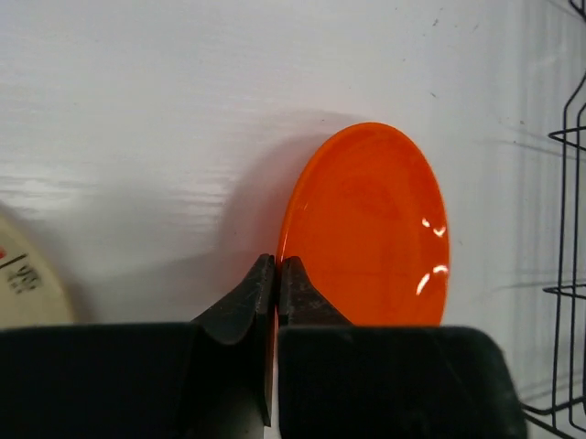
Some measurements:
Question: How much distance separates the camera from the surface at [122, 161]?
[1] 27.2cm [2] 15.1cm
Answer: 2

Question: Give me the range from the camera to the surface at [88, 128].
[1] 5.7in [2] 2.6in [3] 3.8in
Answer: 1

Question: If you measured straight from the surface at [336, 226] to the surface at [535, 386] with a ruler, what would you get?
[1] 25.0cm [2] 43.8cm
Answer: 1

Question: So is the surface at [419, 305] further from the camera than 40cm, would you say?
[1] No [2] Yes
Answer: 1

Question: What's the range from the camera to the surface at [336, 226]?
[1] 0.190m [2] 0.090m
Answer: 1

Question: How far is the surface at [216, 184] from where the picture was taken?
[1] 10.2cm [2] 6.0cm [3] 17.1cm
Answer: 3

